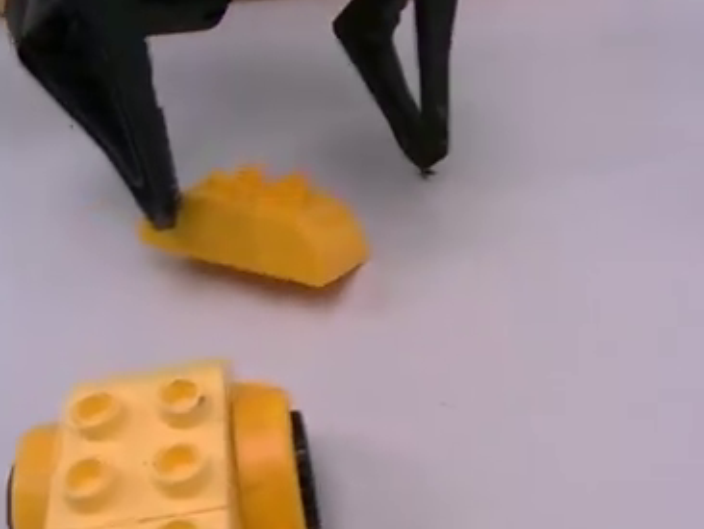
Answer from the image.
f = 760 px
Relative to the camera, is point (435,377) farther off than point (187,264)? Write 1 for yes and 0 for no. 0
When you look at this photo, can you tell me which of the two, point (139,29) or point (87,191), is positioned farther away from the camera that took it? point (87,191)
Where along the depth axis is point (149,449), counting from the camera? 13.8 centimetres
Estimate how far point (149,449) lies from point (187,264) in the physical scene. 11.7 centimetres
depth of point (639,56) 35.2 centimetres
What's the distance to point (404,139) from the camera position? 27.7 centimetres
